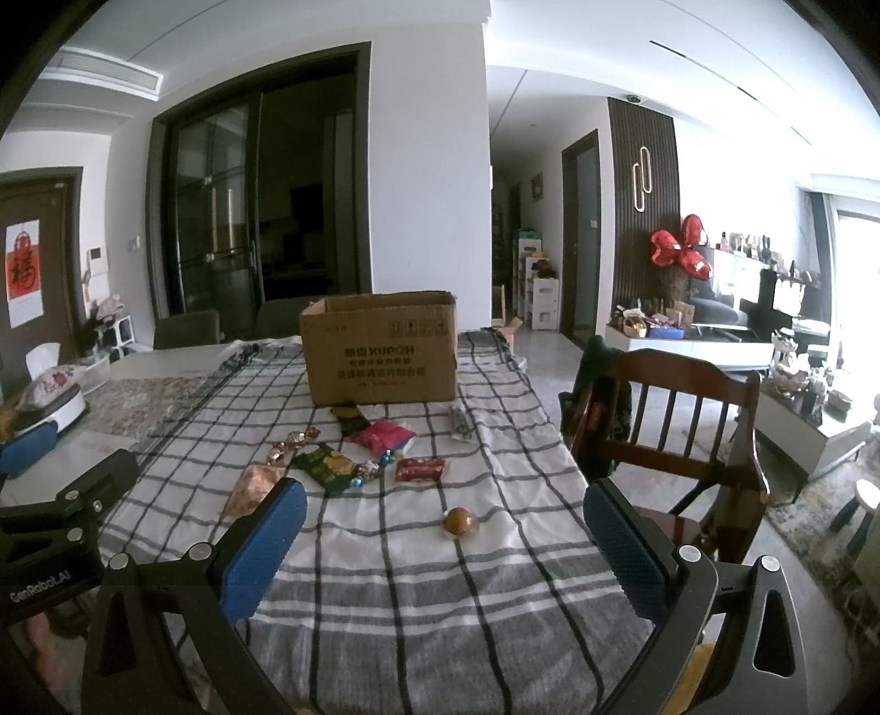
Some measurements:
How wide is the box at column 383, row 352, so I know how far to open the claw? -> 23 cm
Say how far the round candy at column 460, row 520 is from the box at column 383, row 352. -> 28 cm
Does the round candy at column 460, row 520 or the box at column 383, row 352 sit farther from the camera? -> the box
